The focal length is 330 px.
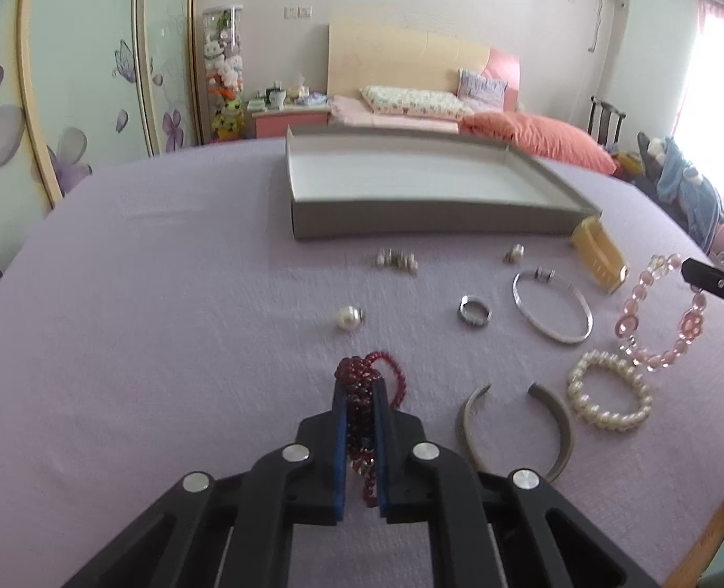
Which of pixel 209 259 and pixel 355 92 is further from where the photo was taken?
pixel 355 92

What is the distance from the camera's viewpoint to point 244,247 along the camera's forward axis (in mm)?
230

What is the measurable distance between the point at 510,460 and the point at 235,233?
9.59 inches

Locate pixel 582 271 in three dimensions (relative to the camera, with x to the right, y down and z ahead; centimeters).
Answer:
(20.7, -2.4, 25.3)

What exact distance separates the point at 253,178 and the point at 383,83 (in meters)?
2.053

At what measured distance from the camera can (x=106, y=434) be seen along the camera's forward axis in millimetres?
117

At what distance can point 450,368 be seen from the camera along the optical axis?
169 mm

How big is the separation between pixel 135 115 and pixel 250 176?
46.35 inches

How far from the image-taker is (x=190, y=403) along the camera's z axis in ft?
0.458

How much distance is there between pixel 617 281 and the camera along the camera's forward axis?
22.4cm

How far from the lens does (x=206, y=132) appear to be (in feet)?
5.991

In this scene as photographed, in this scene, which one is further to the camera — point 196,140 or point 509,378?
point 196,140

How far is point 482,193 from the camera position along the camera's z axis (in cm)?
33.2

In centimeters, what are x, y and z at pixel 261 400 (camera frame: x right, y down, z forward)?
(-4.9, 5.1, 14.6)

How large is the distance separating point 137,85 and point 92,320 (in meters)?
1.367

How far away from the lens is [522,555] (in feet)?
0.140

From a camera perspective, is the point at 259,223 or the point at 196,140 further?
the point at 196,140

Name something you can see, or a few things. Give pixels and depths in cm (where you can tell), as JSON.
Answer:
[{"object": "tray", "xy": [414, 228], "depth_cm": 25.2}, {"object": "red beads", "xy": [369, 373]}]
